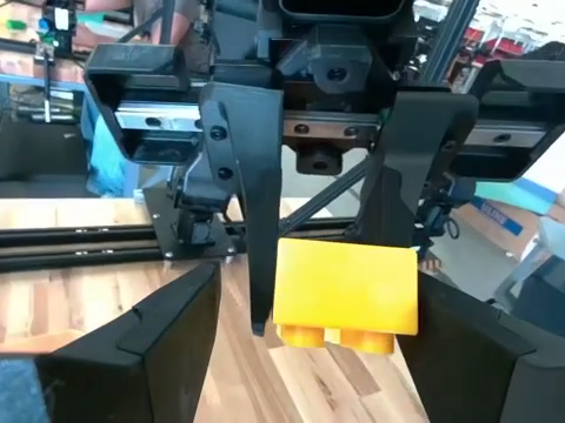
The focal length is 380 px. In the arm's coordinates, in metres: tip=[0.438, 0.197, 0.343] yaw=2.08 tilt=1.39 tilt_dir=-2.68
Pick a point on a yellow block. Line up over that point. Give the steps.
Yellow block: at (345, 282)
Going straight down, the gripper lands: below the image
Gap right in the image ≈ 0.003 m
Gap up in the image ≈ -0.014 m (as if seen from straight overhead; perspective puts the point's pixel above the landing spot)
Image right, in the arm's axes = (cos(yaw), sin(yaw)) = (cos(2.08), sin(2.08)) = (-0.487, 0.873)
Image up, in the arm's axes = (-sin(yaw), cos(yaw)) = (-0.873, -0.487)
Move = gap right · image right + gap up · image up = 0.003 · (-0.487, 0.873) + (-0.014) · (-0.873, -0.487) = (0.011, 0.009) m
Target = tip + move = (0.438, 0.197) + (0.011, 0.009) = (0.449, 0.206) m
Length of the move = √(0.011² + 0.009²) = 0.014 m
Lined up before moving (within 0.02 m)? 0.014 < 0.02, so yes
